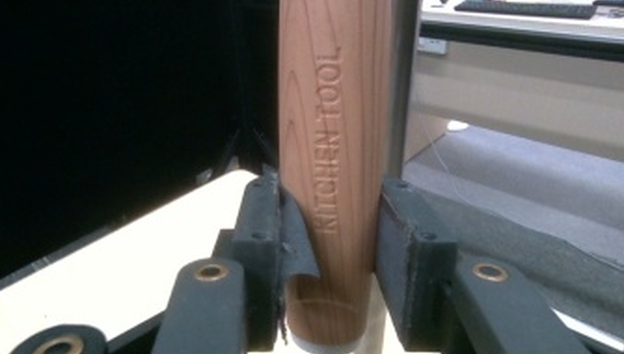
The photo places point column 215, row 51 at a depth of 130.8 cm.
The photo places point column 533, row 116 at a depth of 159.8 cm.
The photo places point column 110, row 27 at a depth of 95.8 cm.
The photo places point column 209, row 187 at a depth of 71.6 cm.
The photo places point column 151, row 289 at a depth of 51.2 cm.
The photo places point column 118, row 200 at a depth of 109.4 cm.
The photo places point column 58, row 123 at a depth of 89.9 cm.
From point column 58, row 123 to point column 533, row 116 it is 159.8 cm.
